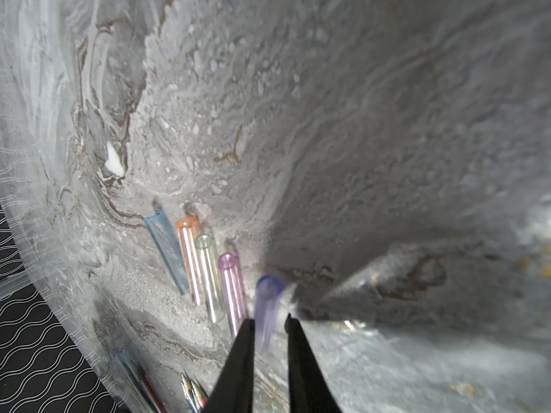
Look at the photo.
The side offset from the fingertips to the blurred blue-violet cover at (267, 307) works out to 0.4 centimeters left.
In the gripper's forward direction, the gap from the tips to the blurred blue-violet cover at (267, 307) measures 1.2 centimeters.
